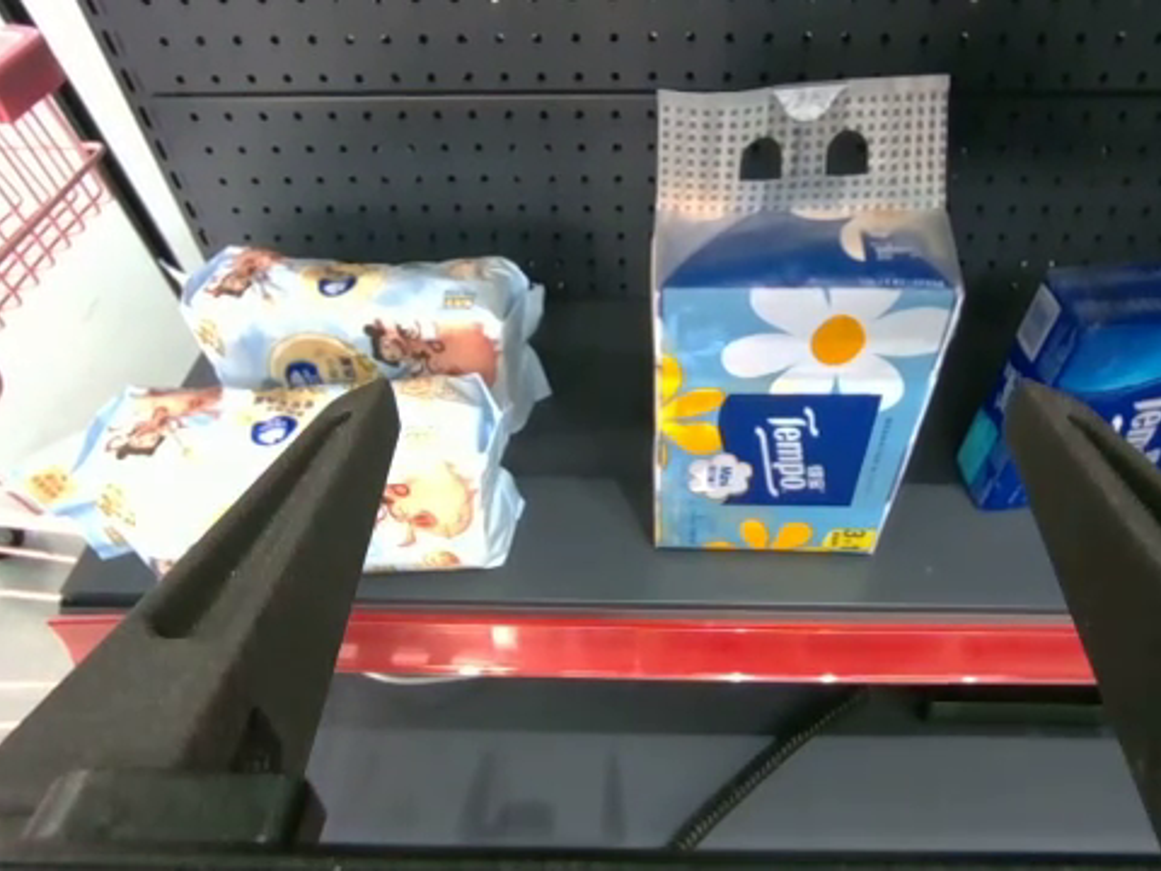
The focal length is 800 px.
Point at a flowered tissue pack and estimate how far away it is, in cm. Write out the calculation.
Pixel: (809, 274)
Edge pixels: (656, 317), (956, 314)
Size in pixels = √((956 - 656)² + (317 - 314)²) = 300 px
Real size ≈ 13.3 cm
Distance = focal length · real size / size in pixels = 800 · 13.3 / 300 = 35.5 cm
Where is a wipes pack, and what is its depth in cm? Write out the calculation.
Pixel: (303, 322)
Edge pixels: (182, 294), (529, 347)
Size in pixels = √((529 - 182)² + (347 - 294)²) = 351 px
Real size ≈ 22.1 cm
Distance = focal length · real size / size in pixels = 800 · 22.1 / 351 = 50.4 cm
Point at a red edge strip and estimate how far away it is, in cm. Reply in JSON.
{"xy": [634, 649], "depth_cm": 46.8}
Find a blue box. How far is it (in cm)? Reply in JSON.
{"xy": [1157, 337], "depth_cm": 41.2}
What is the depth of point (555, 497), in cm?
51.6
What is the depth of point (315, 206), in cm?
59.6
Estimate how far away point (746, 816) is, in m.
0.749
